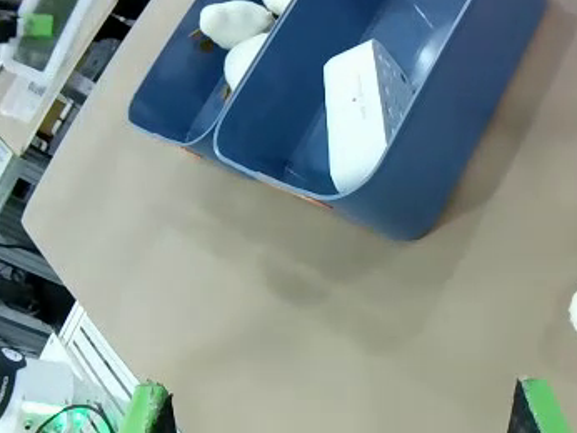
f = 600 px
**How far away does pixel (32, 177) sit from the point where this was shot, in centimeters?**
173.0

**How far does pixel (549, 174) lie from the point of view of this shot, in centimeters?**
40.1

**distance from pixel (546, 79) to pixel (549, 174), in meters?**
0.086

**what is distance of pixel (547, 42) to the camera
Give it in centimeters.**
44.7

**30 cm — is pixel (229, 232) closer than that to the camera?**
no

